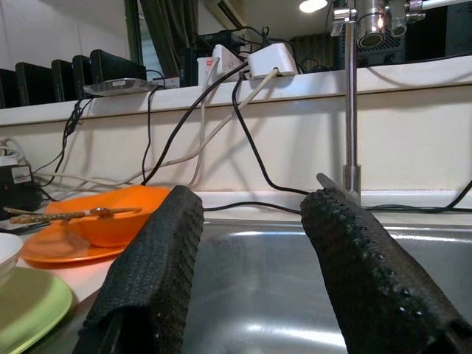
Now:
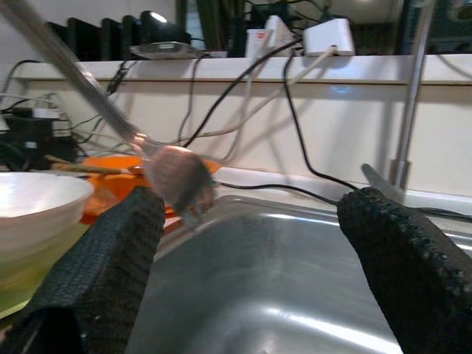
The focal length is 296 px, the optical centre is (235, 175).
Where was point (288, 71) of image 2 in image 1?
[238, 95]
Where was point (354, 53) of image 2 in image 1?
[296, 72]
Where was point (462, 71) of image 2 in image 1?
[390, 80]
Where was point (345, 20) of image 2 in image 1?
[282, 44]
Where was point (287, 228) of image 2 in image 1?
[258, 243]
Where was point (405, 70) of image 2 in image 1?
[342, 83]
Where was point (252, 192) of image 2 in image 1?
[221, 213]
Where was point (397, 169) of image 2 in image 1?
[350, 173]
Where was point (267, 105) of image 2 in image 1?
[224, 128]
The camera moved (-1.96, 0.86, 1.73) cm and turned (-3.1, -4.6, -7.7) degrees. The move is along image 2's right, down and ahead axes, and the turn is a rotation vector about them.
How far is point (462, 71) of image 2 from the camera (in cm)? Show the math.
Same point in image 1: (390, 80)
Lens distortion: small
Without the rotation = (390, 80) rotated by (3.1, 4.6, 7.7) degrees = (438, 82)
Disparity in x = 438 − 462 = -24 px
Pixels from centre = 438 − 235 = 203 px
Depth = (focal length × move right − pixels from centre × move ahead) ÷ disparity = (296 × (-1.96) − 203 × 1.73) ÷ (-24) = (-580.16 − 351.19) ÷ (-24) = -931.35 ÷ (-24) = 38.8 cm
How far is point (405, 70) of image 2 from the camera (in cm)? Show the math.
Same point in image 1: (342, 83)
Lens distortion: small
Without the rotation = (342, 83) rotated by (3.1, 4.6, 7.7) degrees = (385, 79)
Disparity in x = 385 − 405 = -20 px
Pixels from centre = 385 − 235 = 150 px
Depth = (focal length × move right − pixels from centre × move ahead) ÷ disparity = (296 × (-1.96) − 150 × 1.73) ÷ (-20) = (-580.16 − 259.5) ÷ (-20) = -839.66 ÷ (-20) = 42.0 cm
